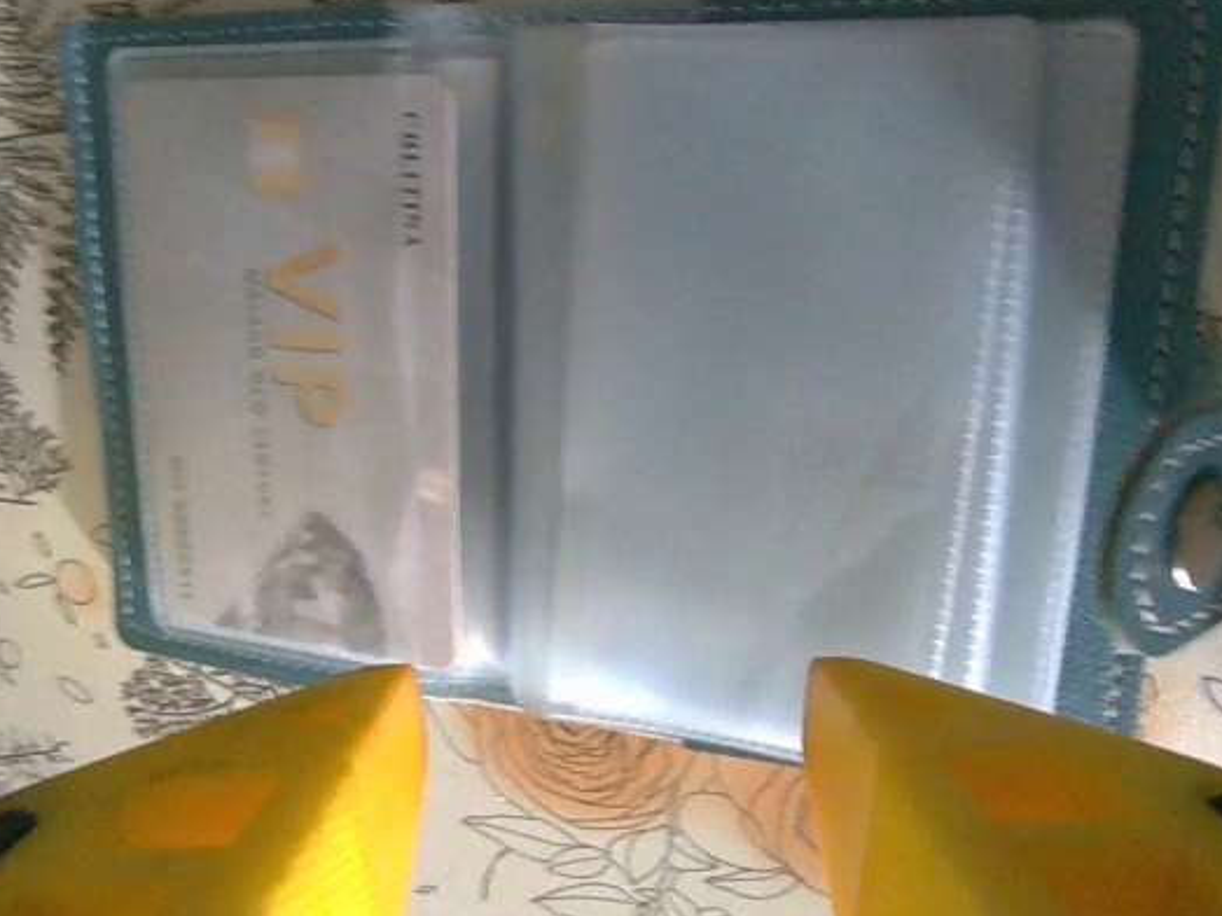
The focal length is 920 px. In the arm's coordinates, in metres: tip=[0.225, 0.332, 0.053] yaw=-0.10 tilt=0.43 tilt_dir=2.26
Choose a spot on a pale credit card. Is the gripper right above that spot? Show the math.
Pale credit card: pixel (288, 204)
Where the gripper would land: (686, 593)
Offset right in the image: about -0.057 m
Offset up in the image: about 0.053 m
Image right, in the arm's axes = (cos(yaw), sin(yaw)) = (cos(-0.10), sin(-0.10)) = (0.995, -0.100)
Image up, in the arm's axes = (-sin(yaw), cos(yaw)) = (0.100, 0.995)
Move = offset right * image right + offset up * image up = -0.057 * (0.995, -0.100) + 0.053 * (0.100, 0.995) = (-0.051, 0.058) m
Target = tip + move = (0.225, 0.332) + (-0.051, 0.058) = (0.174, 0.390) m
Length of the move = sqrt((-0.051)^2 + 0.058^2) = 0.077 m
Lined up (within 0.02 m)? 0.077 >= 0.02, so no
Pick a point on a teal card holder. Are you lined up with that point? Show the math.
Teal card holder: pixel (823, 281)
Where the gripper would land: (686, 593)
Offset right in the image: about 0.018 m
Offset up in the image: about 0.042 m
Image right, in the arm's axes = (cos(yaw), sin(yaw)) = (cos(-0.10), sin(-0.10)) = (0.995, -0.100)
Image up, in the arm's axes = (-sin(yaw), cos(yaw)) = (0.100, 0.995)
Move = offset right * image right + offset up * image up = 0.018 * (0.995, -0.100) + 0.042 * (0.100, 0.995) = (0.022, 0.040) m
Target = tip + move = (0.225, 0.332) + (0.022, 0.040) = (0.247, 0.372) m
Length of the move = sqrt(0.022^2 + 0.040^2) = 0.046 m
Lined up (within 0.02 m)? 0.046 >= 0.02, so no
